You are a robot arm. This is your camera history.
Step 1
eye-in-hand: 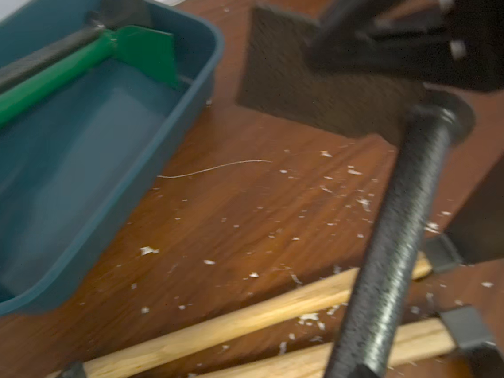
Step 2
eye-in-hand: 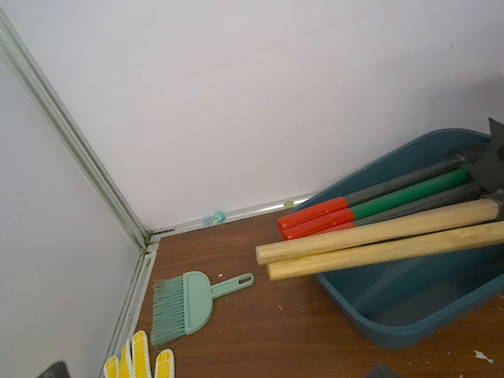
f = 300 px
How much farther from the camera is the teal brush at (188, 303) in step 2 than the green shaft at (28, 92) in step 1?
204 mm
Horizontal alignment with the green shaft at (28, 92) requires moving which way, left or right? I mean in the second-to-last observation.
left
